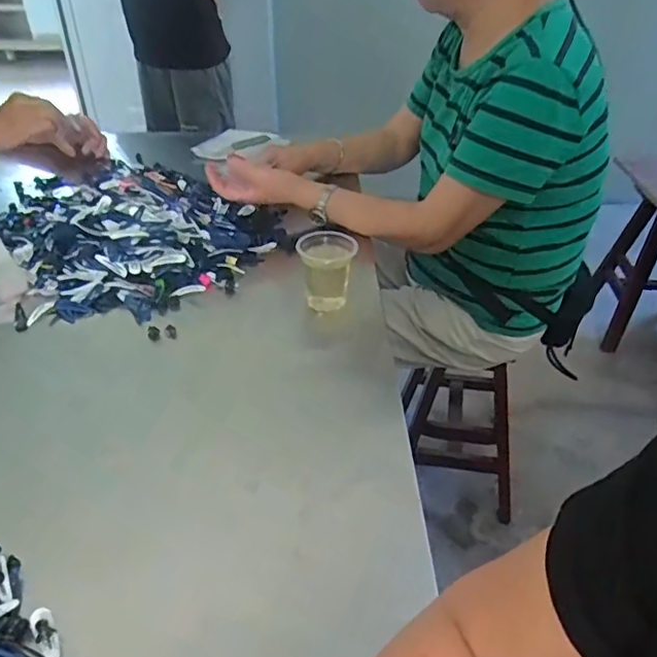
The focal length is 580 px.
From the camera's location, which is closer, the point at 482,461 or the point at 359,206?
the point at 359,206

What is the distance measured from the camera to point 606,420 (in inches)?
71.49

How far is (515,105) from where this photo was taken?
74.3 cm

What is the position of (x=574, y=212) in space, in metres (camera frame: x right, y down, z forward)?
(0.386, -0.182, 0.927)

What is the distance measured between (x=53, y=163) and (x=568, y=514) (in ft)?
3.442

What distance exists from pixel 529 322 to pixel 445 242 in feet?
0.900

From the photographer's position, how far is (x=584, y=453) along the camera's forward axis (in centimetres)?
166.3

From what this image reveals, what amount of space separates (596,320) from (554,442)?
0.623 meters

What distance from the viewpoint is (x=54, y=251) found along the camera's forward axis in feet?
2.548

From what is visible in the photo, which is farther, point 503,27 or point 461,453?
point 461,453

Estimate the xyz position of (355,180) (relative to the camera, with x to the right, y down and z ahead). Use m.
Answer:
(0.051, -0.275, 1.093)

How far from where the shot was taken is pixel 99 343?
2.298ft

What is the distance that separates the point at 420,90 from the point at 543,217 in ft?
1.097

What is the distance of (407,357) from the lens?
1078 mm

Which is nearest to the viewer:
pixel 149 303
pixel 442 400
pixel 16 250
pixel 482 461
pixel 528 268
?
pixel 149 303

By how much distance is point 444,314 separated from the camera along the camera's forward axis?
1025 mm

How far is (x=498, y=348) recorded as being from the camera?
1.052 meters

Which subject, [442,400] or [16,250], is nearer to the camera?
[16,250]

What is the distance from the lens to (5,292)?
0.718 m

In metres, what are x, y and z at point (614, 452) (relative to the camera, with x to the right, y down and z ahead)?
(0.819, 0.356, 1.682)

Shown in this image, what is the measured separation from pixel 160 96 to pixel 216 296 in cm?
136.7

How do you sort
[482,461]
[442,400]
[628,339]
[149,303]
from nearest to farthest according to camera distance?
[149,303]
[482,461]
[442,400]
[628,339]

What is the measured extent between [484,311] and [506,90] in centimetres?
38.6
